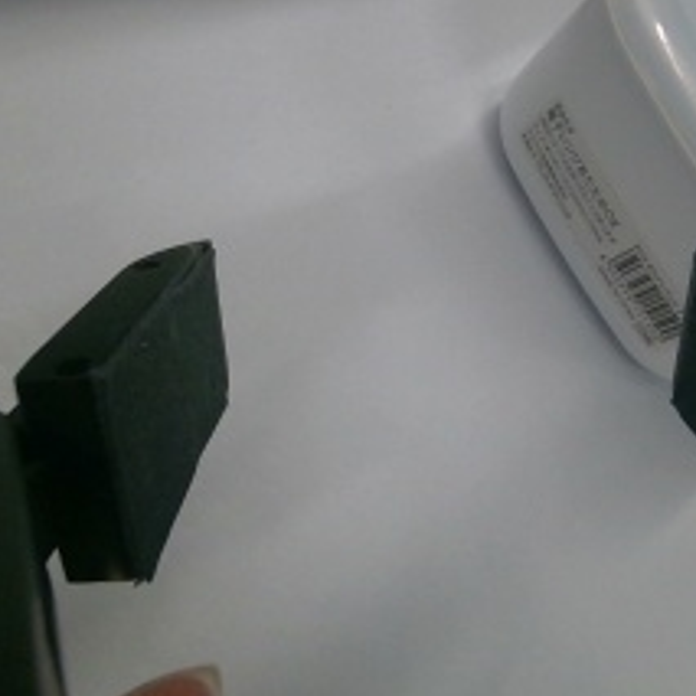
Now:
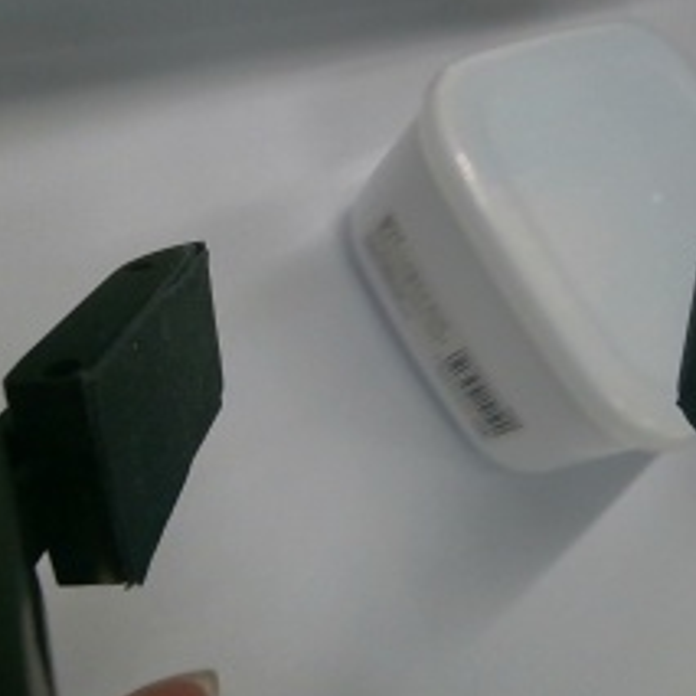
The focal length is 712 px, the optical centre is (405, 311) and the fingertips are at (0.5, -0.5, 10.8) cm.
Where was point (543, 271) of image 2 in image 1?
out of view
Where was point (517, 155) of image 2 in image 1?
out of view
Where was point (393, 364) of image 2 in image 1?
[545, 270]
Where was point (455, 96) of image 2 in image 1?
out of view
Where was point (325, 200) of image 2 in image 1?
[470, 99]
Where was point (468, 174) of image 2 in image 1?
[665, 45]
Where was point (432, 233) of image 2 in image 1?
[611, 118]
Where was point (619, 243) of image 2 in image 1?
out of view
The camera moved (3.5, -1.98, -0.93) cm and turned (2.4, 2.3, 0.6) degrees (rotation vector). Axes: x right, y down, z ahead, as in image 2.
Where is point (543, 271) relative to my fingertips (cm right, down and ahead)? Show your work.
Match in image 1: out of view, so can't triangulate
Estimated depth ≈ 16.7 cm
Right of the camera = (x - centre x) · depth / focal length = (543 - 405) · 16.7 / 712 = 3.2 cm
Down from the camera = (y - centre y) · depth / focal length = (271 - 311) · 16.7 / 712 = -0.9 cm
Offset = (right, down, depth) - fingertips = (3.2, -0.9, 16.7) - (0.5, -0.5, 10.8) = (2.7, -0.4, 5.9) cm
Is that point where the fingertips would close? no
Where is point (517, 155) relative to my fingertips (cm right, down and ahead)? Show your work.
Match in image 1: out of view, so can't triangulate
Estimated depth ≈ 17.7 cm
Right of the camera = (x - centre x) · depth / focal length = (517 - 405) · 17.7 / 712 = 2.8 cm
Down from the camera = (y - centre y) · depth / focal length = (155 - 311) · 17.7 / 712 = -3.9 cm
Offset = (right, down, depth) - fingertips = (2.8, -3.9, 17.7) - (0.5, -0.5, 10.8) = (2.3, -3.4, 6.9) cm
Is that point where the fingertips would close? no
